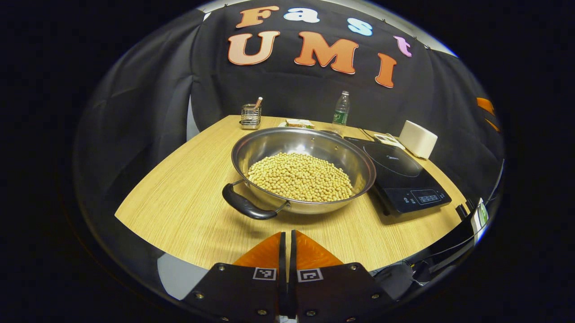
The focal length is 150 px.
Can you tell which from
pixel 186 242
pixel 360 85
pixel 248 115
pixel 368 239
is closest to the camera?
pixel 186 242

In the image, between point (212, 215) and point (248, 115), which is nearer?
point (212, 215)

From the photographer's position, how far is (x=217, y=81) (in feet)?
2.262

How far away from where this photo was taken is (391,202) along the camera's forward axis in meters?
0.194

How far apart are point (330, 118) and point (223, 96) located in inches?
27.77

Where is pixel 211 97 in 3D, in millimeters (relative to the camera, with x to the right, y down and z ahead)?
(-500, -490, 745)

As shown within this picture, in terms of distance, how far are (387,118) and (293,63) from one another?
0.683m

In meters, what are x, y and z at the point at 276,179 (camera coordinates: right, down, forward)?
(-0.022, 0.034, 0.276)

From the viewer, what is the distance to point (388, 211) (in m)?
0.198

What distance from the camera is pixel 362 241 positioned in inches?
7.02

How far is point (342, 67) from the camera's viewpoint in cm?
59.5

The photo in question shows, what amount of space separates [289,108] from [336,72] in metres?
0.383

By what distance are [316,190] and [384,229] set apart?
16.1 cm

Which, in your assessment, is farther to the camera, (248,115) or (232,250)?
(248,115)

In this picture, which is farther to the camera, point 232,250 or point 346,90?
point 346,90

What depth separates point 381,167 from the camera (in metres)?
0.294

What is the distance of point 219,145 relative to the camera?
431 millimetres

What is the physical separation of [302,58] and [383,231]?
902 millimetres

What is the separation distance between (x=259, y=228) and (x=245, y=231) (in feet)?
0.073

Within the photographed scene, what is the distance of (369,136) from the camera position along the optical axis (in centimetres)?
67.2

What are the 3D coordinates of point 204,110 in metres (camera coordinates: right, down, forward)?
(-0.544, -0.394, 0.762)

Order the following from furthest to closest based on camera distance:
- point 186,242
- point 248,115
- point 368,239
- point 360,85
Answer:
point 360,85 > point 248,115 > point 368,239 > point 186,242

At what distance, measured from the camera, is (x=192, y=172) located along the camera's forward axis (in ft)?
0.949
